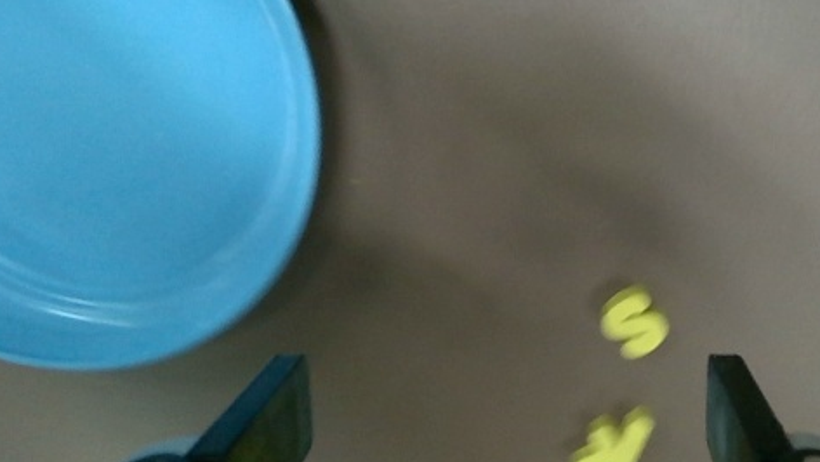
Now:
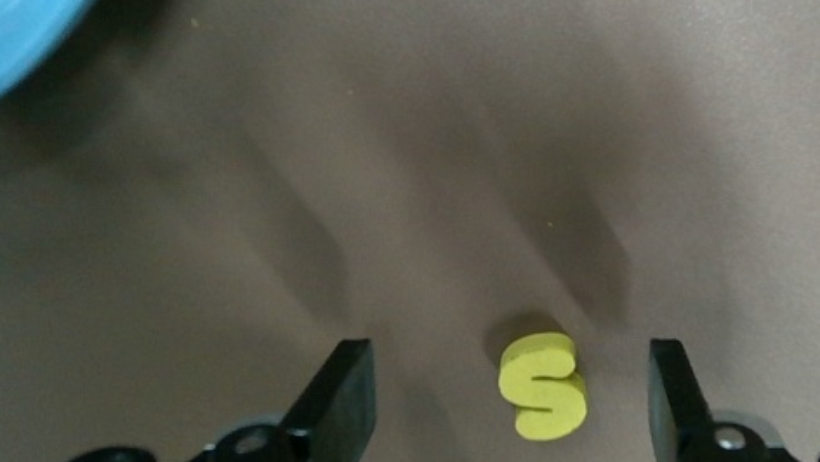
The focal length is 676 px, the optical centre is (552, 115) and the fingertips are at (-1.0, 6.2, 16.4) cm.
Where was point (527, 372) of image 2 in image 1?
[618, 318]
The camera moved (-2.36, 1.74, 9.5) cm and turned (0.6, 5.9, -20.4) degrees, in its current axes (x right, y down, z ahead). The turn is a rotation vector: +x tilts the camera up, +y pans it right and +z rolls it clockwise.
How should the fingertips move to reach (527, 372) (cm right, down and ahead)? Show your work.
Match in image 1: (618, 318)
Lens distortion: small
With the camera's turn undone = (618, 318) rotated by (-0.6, -5.9, 20.4) degrees = (473, 324)
Parallax in x = 473 - 527 = -54 px
Pixels from centre = 473 - 552 = -79 px
Depth = (focal length * move right - pixels from centre * move ahead) / parallax = (676 * (-2.36) - (-79) * 9.5) / (-54) = (-1595.36 - (-750.5)) / (-54) = -844.86 / (-54) = 15.6 cm
Right of the camera = (x - centre x) * depth / focal length = (527 - 552) * 15.6 / 676 = -0.6 cm
Down from the camera = (y - centre y) * depth / focal length = (372 - 115) * 15.6 / 676 = 5.9 cm
From the fingertips = (right, down, depth) - fingertips = (-0.6, 5.9, 15.6) - (-1.0, 6.2, 16.4) = (0.4, -0.3, -0.8) cm
Between the fingers? yes
